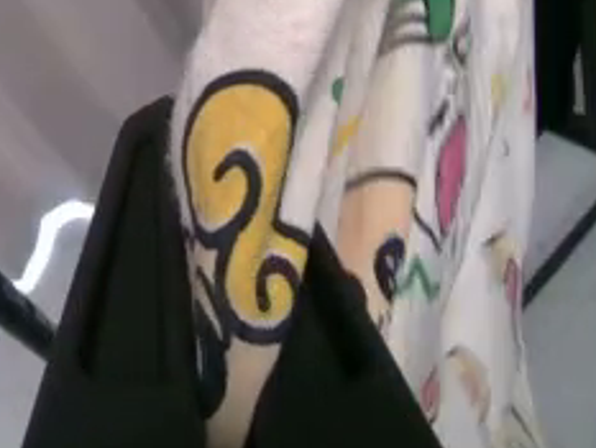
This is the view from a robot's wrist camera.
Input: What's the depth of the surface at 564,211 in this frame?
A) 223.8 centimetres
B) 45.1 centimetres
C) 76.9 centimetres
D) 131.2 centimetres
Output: D) 131.2 centimetres
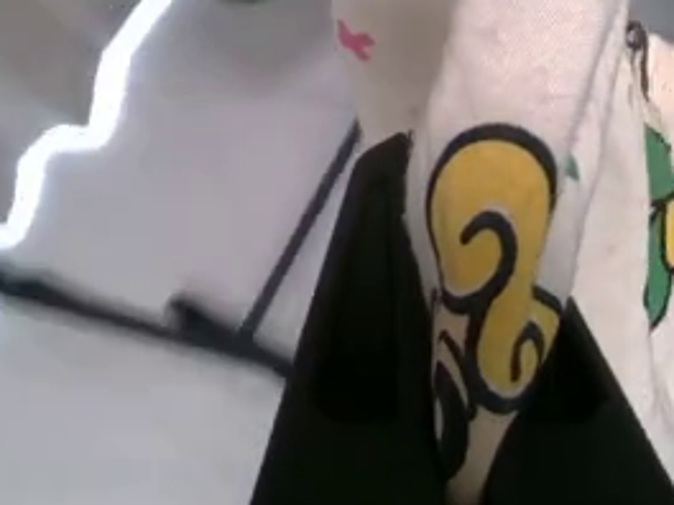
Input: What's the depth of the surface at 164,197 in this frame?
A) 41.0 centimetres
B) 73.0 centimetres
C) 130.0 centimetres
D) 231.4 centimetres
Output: C) 130.0 centimetres
